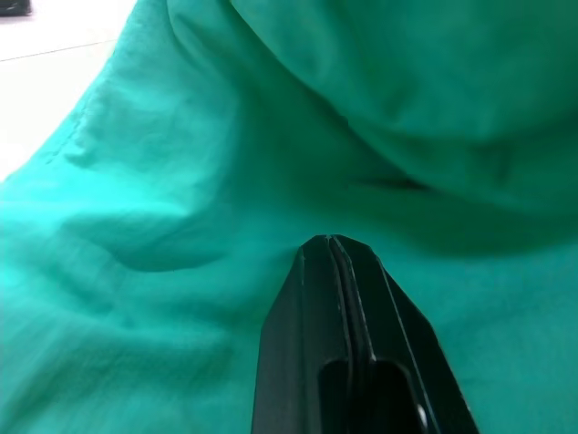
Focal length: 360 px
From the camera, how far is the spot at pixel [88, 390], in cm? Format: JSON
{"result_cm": 6.6}

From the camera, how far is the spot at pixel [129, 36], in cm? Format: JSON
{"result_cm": 10.0}

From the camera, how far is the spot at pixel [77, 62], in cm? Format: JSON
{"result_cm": 22.7}

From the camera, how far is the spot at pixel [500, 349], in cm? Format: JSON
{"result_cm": 7.9}

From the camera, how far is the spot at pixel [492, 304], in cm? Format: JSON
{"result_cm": 8.5}

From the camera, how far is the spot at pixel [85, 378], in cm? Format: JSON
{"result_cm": 6.6}

